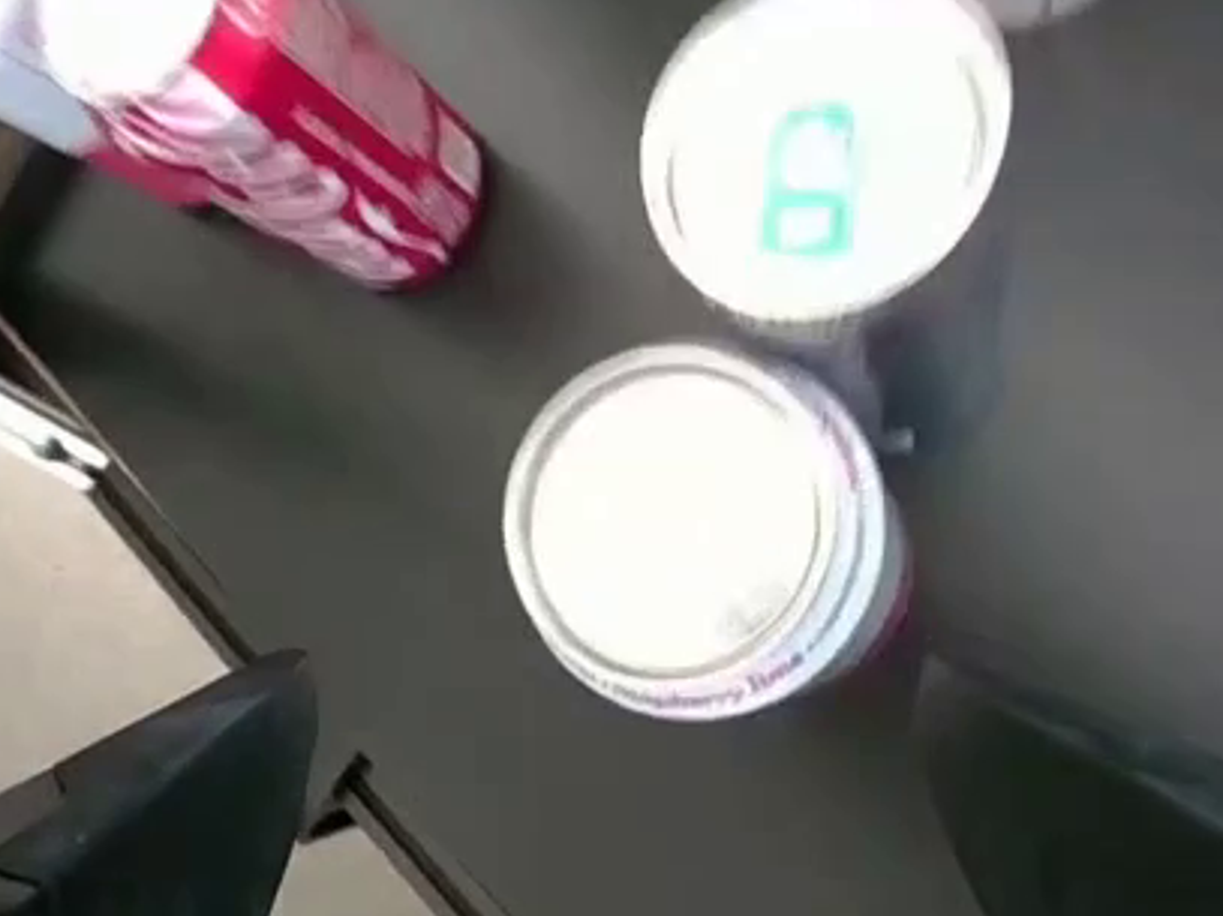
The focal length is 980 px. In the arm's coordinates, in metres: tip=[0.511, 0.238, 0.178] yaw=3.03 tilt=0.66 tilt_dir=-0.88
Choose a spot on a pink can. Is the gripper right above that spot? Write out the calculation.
Pink can: pixel (698, 530)
Spot straight below the gripper: (756, 654)
Offset right in the picture: about -0.008 m
Offset up in the picture: about 0.020 m
Picture right, in the arm's axes = (cos(yaw), sin(yaw)) = (cos(3.03), sin(3.03)) = (-0.994, 0.111)
Picture up, in the arm's axes = (-sin(yaw), cos(yaw)) = (-0.111, -0.994)
Move = offset right * picture right + offset up * picture up = -0.008 * (-0.994, 0.111) + 0.020 * (-0.111, -0.994) = (0.006, -0.021) m
Goal = tip + move = (0.511, 0.238) + (0.006, -0.021) = (0.517, 0.217) m
Length of the move = sqrt(0.006^2 + (-0.021)^2) = 0.022 m
Lined up (within 0.02 m)? 0.022 >= 0.02, so no
